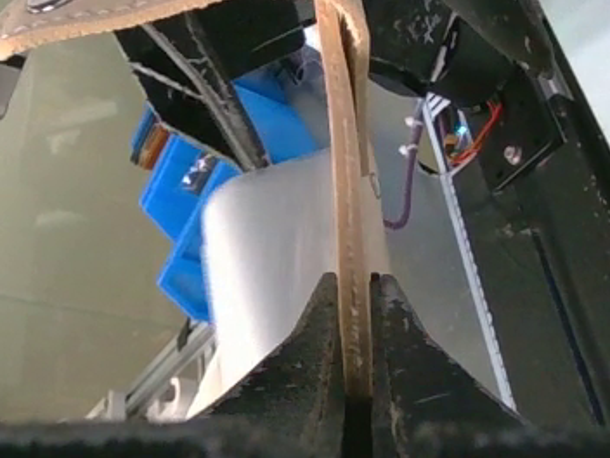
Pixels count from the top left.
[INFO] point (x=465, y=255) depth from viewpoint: 57.7 cm
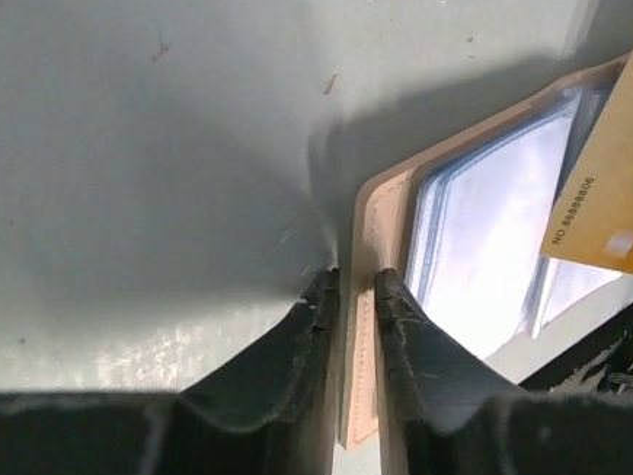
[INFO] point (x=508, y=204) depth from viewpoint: 16.9 cm
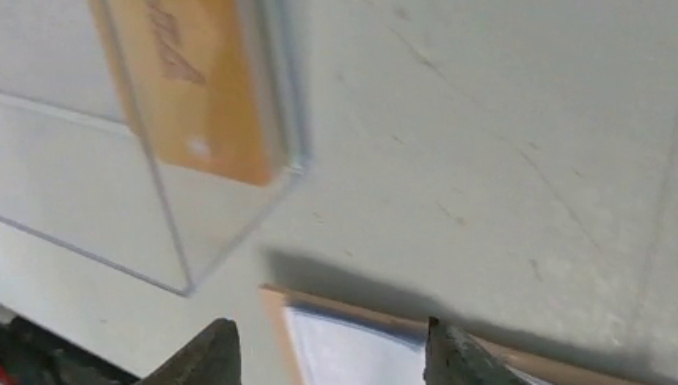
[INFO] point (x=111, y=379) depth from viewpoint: 43.4 cm
